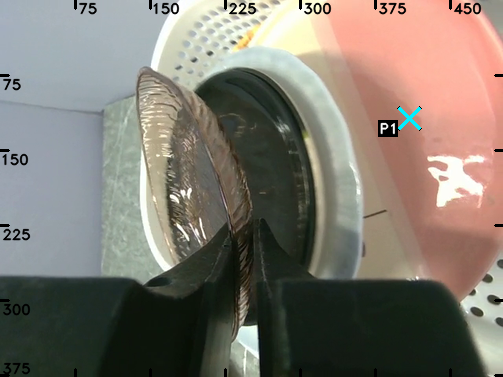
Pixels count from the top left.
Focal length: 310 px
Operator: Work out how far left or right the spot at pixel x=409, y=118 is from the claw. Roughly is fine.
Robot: My estimate is 3 in to the right.
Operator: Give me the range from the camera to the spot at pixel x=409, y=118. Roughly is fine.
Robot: Somewhere near 6 in.
